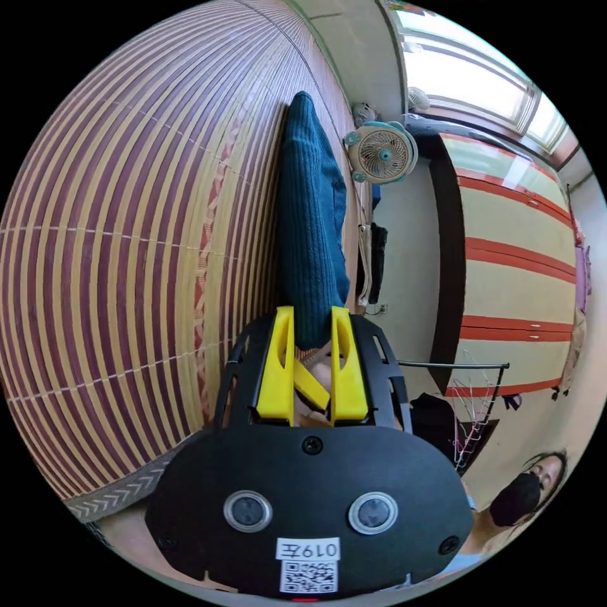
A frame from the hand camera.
For this image, is the camera closer to the point at 465,310 or not, when compared with the point at 198,255? (yes/no) no
From where this photo was taken, how far away is the point at 394,334? Answer in a sentence. The photo places the point at 394,334 at a depth of 189.8 cm.
The point at 407,346 — depth? Answer in a sentence. Seen from the camera, the point at 407,346 lies at a depth of 183.7 cm.
distance from camera to the point at 451,323? Answer in a sentence. Seen from the camera, the point at 451,323 lies at a depth of 129.6 cm.
dist the point at 216,380 to the point at 177,372? Answer in a sentence. The estimated distance from the point at 177,372 to the point at 216,380 is 5.5 cm.
How far back from the lens is the point at 216,380? Answer in a sentence. From the viewpoint of this photo, the point at 216,380 is 17.0 cm away.
